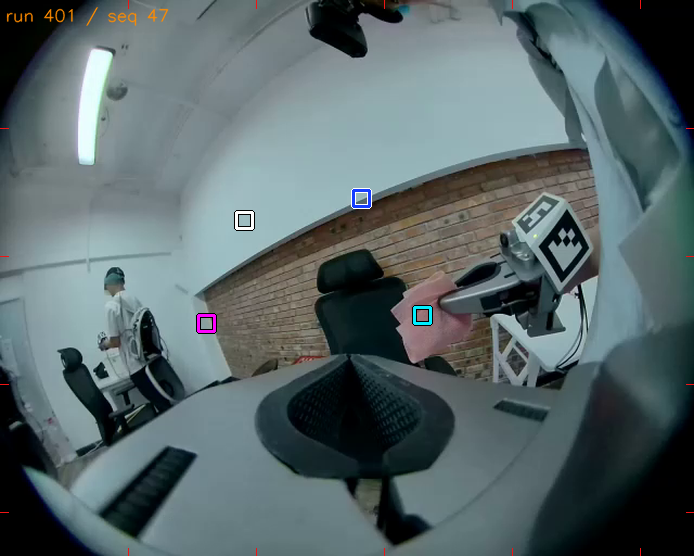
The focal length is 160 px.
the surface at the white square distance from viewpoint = 126.2 centimetres.
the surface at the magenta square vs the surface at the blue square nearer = The surface at the blue square.
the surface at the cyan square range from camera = 19.0 centimetres.
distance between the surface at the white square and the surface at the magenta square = 212.9 centimetres.
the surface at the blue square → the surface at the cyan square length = 80.4 centimetres.
